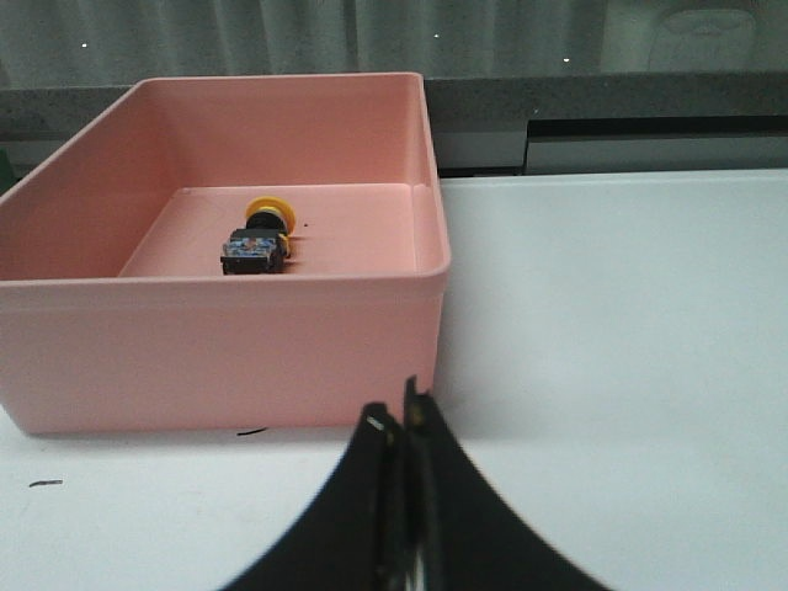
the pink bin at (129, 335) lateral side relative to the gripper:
left
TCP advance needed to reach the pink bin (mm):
153
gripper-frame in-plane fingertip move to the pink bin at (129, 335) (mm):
left 123, down 50
